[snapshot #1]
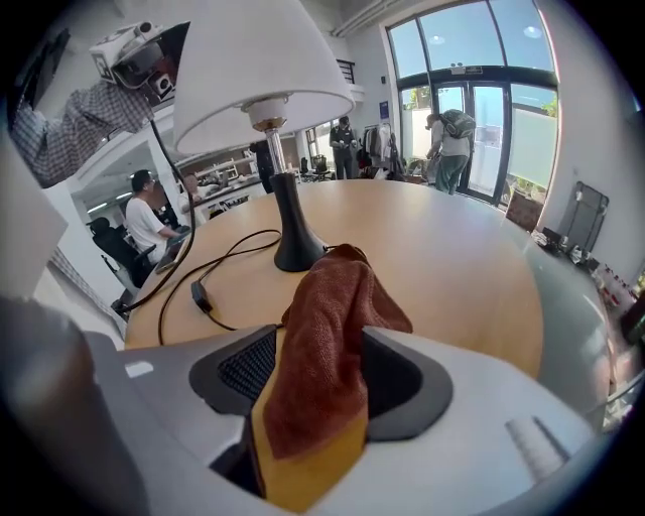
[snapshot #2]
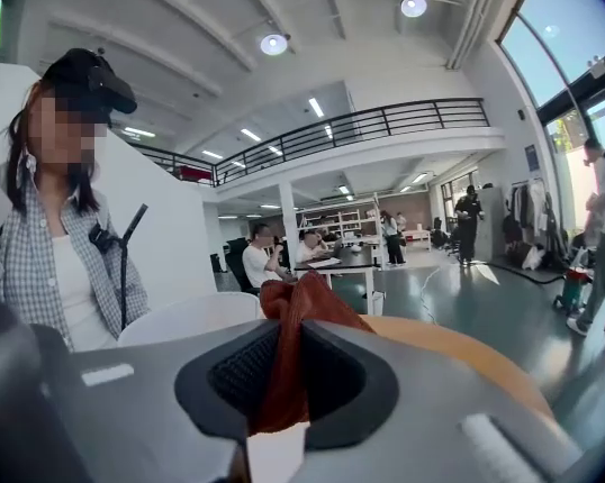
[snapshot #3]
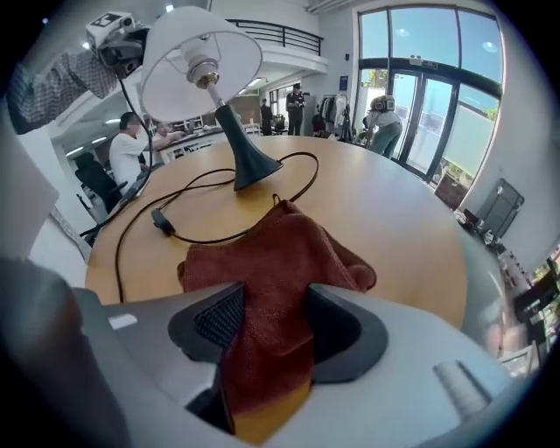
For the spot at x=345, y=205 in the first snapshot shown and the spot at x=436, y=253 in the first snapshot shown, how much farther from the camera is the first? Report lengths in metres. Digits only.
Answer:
0.225
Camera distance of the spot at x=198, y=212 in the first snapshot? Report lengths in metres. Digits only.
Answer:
1.260
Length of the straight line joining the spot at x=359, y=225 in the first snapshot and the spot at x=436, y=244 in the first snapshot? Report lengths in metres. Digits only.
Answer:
0.156
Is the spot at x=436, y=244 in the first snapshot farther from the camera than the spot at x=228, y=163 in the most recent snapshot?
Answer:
no
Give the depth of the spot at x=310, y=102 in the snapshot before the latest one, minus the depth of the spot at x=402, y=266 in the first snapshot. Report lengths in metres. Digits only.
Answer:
4.532
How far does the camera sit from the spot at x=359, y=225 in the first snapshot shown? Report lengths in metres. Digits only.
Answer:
0.317
